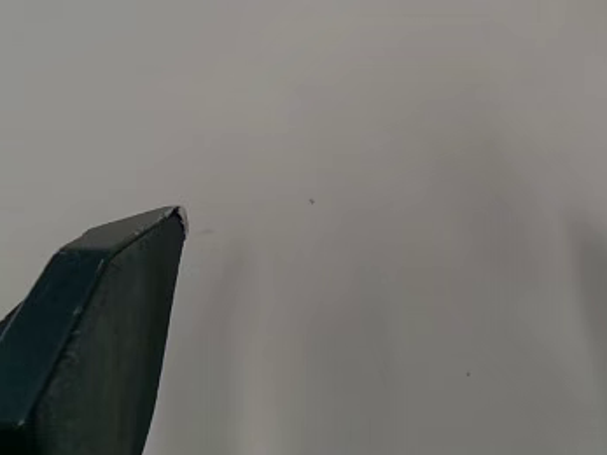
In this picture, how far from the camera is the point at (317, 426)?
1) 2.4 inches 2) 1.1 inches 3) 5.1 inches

3

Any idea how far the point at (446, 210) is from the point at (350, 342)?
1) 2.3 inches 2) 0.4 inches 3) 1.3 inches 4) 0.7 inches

3

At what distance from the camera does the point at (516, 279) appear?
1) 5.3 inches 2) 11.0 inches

1

